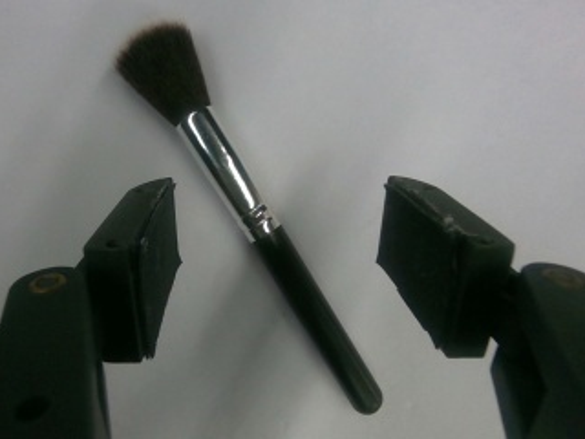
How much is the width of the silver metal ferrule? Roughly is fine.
1 centimetre

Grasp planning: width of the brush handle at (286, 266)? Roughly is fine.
1 centimetre

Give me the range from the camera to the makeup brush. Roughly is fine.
13 centimetres

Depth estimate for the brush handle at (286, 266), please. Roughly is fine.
13 centimetres

